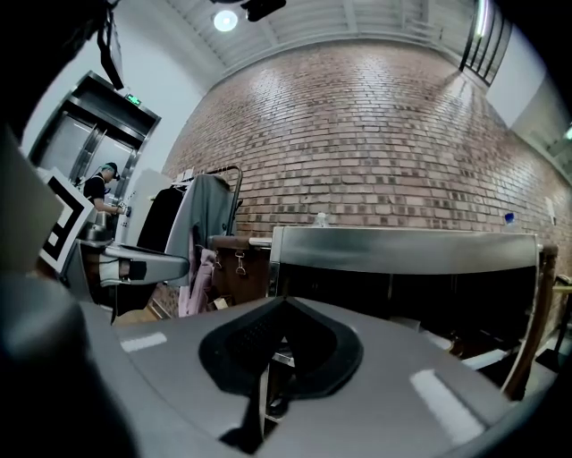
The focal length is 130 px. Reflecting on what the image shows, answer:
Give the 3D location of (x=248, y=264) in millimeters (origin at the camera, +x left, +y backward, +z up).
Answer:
(107, -351, -97)

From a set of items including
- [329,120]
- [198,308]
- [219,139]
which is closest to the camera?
[198,308]

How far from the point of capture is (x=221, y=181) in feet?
2.352

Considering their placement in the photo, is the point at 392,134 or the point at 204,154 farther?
the point at 204,154

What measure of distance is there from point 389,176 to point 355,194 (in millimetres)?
242

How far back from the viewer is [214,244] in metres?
0.386

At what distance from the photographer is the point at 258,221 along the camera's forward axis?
34.90 inches

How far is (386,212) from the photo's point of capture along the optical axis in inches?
24.56

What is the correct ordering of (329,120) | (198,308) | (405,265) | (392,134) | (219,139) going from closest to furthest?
(405,265)
(198,308)
(392,134)
(329,120)
(219,139)

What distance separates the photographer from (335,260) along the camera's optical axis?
0.768ft

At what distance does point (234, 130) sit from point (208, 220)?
122.6 cm

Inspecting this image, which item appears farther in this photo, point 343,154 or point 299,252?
point 343,154

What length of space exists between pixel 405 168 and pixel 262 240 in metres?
0.905

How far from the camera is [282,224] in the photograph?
2.691 feet

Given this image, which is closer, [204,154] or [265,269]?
[265,269]

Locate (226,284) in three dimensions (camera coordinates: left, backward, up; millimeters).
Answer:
(186, -374, -169)

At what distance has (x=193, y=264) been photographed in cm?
55.7

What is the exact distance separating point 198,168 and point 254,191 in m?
0.971

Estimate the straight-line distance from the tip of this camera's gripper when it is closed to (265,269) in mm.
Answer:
238

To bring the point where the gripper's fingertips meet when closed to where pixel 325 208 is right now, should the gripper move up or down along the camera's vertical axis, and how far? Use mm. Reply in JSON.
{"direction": "up", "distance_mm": 164}

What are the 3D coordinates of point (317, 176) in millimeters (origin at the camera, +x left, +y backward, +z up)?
(-188, -802, 323)

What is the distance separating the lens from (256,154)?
3.385 ft

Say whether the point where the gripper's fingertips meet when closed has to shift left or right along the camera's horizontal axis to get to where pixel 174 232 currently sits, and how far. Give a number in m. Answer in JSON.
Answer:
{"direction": "left", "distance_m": 0.465}

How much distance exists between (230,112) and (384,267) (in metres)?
2.265

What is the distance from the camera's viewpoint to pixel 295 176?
857mm

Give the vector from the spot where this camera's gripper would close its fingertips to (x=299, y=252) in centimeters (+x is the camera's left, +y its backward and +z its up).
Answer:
(-3.2, -16.0, 0.5)

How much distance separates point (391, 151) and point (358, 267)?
0.892 metres
